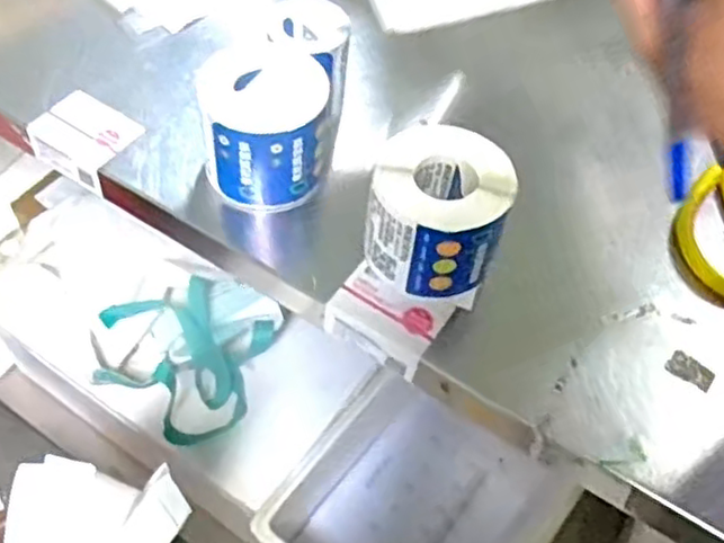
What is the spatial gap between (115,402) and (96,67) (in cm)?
64.8

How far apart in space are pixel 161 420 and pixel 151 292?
0.186 metres

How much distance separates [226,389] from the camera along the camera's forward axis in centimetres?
110.1

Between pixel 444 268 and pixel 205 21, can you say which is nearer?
pixel 444 268

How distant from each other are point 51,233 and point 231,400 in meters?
0.339

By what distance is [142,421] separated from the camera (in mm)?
1053

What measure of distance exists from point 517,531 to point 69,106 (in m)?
0.925

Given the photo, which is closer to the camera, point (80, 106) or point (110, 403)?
point (80, 106)

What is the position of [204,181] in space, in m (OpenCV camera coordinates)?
(-0.100, -0.057, 0.491)

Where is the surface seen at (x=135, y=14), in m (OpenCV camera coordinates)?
(-0.169, -0.193, 0.577)

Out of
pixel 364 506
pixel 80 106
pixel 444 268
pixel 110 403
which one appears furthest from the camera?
pixel 364 506

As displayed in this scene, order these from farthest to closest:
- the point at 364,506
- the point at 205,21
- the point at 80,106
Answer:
1. the point at 364,506
2. the point at 205,21
3. the point at 80,106

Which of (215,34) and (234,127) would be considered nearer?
(234,127)

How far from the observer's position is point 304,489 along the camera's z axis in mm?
1188

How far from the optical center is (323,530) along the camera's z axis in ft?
3.808

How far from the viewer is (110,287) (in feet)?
3.261

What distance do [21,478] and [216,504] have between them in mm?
558

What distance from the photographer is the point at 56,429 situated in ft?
4.407

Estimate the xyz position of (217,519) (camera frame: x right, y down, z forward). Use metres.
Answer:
(-0.209, 0.361, 1.125)

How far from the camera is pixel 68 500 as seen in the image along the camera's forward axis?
0.594 meters

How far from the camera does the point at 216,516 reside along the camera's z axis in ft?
3.683

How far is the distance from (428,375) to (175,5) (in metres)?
0.347

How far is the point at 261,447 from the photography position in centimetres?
114.1
